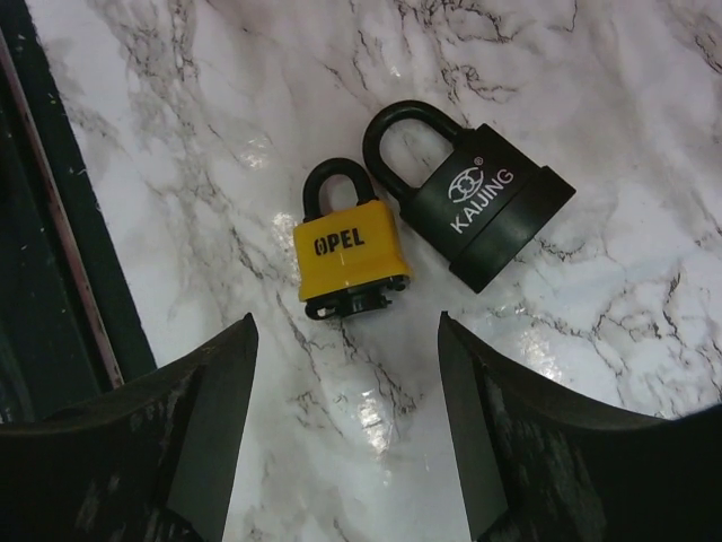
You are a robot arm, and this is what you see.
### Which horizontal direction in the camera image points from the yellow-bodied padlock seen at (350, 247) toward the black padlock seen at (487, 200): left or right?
right

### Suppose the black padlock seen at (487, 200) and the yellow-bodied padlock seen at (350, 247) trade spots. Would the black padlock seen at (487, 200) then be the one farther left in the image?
yes

